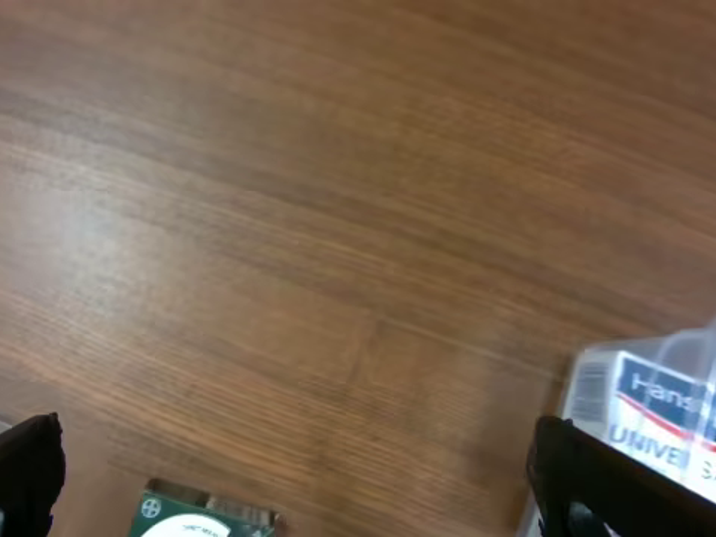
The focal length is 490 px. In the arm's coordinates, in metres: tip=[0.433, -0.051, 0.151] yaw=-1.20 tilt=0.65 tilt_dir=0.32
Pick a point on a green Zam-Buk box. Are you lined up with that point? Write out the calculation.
Green Zam-Buk box: at (181, 512)
Spot straight below the gripper: (286, 392)
Gap right in the image: about -0.046 m
Gap up in the image: about -0.051 m
Image right, in the arm's axes = (cos(yaw), sin(yaw)) = (cos(-1.20), sin(-1.20)) = (0.362, -0.932)
Image up, in the arm's axes = (-sin(yaw), cos(yaw)) = (0.932, 0.362)
Move = gap right * image right + gap up * image up = -0.046 * (0.362, -0.932) + (-0.051) * (0.932, 0.362) = (-0.064, 0.024) m
Goal = tip + move = (0.433, -0.051) + (-0.064, 0.024) = (0.369, -0.027) m
Length of the move = sqrt((-0.064)^2 + 0.024^2) = 0.068 m
Lined up (within 0.02 m)? 0.068 >= 0.02, so no
